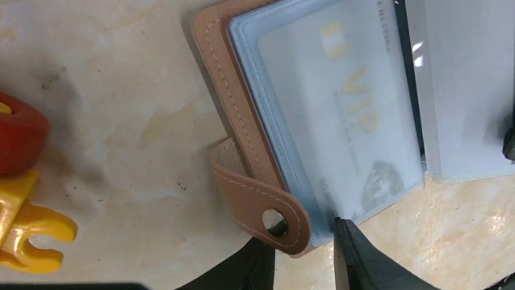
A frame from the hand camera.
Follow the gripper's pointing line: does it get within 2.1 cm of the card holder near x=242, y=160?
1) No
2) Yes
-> 1
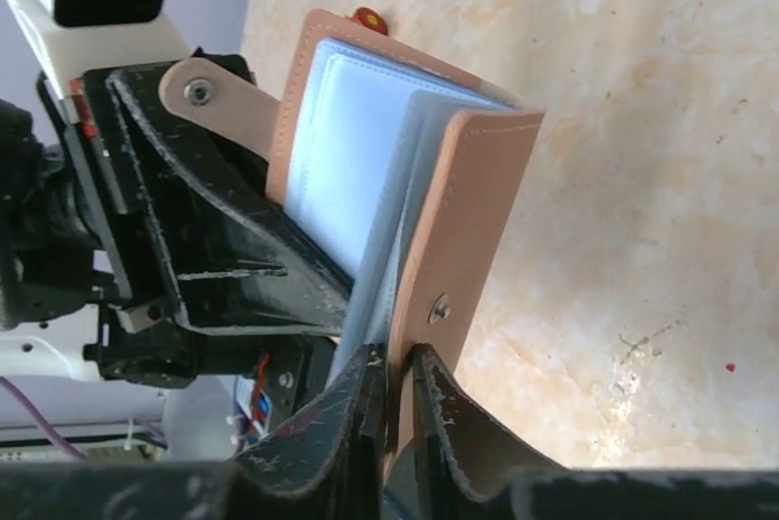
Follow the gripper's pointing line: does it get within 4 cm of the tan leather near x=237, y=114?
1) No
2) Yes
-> 1
